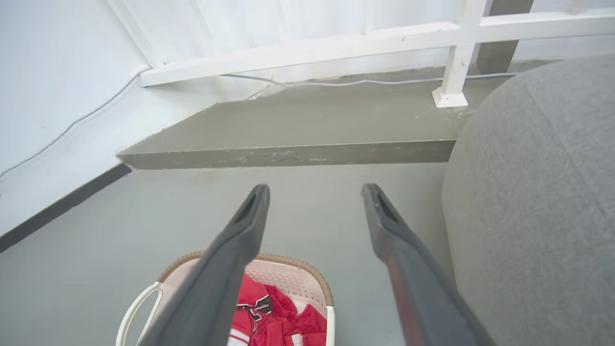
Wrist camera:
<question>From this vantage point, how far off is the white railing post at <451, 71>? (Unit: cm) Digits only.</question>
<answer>54.5</answer>
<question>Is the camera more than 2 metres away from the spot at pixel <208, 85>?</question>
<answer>Nope.</answer>
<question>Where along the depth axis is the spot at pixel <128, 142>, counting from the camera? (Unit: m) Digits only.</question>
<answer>0.766</answer>
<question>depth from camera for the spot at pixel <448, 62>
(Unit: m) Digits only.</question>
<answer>0.551</answer>
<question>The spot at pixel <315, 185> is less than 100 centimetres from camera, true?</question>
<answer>Yep.</answer>
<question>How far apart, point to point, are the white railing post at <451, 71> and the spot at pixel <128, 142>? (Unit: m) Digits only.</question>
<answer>0.972</answer>
